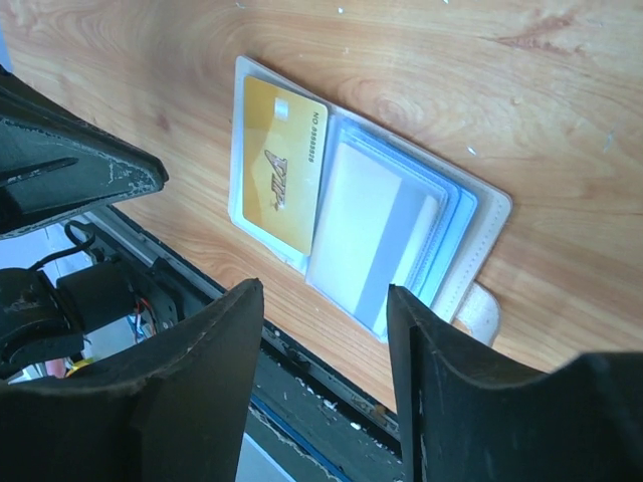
The distance from the camera to the point at (390, 190) is 7.2 inches.
In camera coordinates, the point at (121, 65) has a depth of 13.1 inches.
The distance between the lens and the point at (305, 369) is 12.4 inches.
